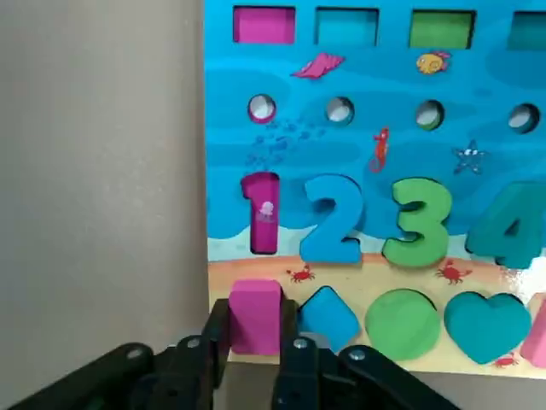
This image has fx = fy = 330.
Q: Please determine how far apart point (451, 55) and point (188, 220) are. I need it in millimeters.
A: roughly 132 mm
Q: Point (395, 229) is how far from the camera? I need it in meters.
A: Estimated at 0.146 m.
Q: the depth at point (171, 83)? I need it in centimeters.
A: Point (171, 83) sits about 14.3 cm away.
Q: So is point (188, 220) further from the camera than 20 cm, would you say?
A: no
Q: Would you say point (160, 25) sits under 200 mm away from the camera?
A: yes
